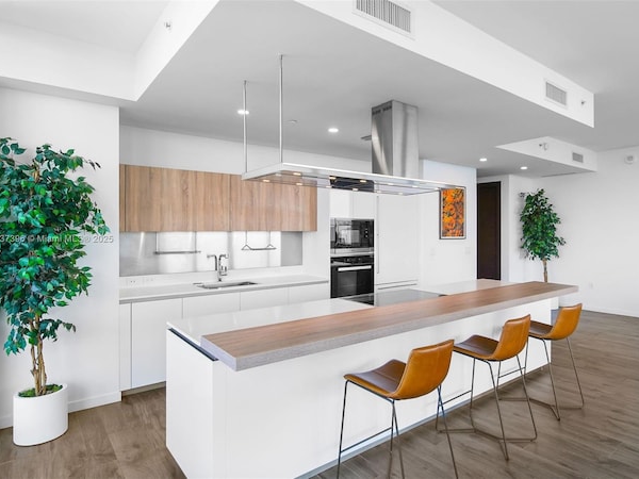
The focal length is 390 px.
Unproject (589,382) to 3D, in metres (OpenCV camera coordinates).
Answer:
(2.61, 1.38, 3.77)

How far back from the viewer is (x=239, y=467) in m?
2.00

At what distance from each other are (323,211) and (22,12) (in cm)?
353

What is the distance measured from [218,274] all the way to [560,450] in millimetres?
3504

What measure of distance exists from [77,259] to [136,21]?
5.76 feet

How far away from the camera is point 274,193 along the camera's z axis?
4.67m

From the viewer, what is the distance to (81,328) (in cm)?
316

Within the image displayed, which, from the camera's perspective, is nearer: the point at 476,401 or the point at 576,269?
the point at 476,401

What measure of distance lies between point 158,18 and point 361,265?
3.61 metres

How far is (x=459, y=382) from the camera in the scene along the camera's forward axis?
317 cm

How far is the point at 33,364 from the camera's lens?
9.05ft

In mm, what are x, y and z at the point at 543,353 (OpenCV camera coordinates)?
(2382, 1217, 4150)

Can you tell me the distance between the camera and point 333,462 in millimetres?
2411

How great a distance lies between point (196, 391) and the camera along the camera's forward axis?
6.72 ft

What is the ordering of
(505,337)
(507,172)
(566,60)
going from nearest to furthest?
(505,337)
(566,60)
(507,172)

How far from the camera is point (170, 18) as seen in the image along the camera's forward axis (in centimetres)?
239

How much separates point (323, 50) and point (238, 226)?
2470mm

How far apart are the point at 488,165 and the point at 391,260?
2351mm

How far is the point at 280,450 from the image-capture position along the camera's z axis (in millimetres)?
2161

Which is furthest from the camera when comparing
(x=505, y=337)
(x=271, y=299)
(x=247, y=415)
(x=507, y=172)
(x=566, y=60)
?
(x=507, y=172)

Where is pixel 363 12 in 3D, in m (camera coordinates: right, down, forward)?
(0.23, -1.20, 2.05)

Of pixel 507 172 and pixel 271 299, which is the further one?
pixel 507 172

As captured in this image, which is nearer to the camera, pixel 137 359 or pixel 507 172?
pixel 137 359
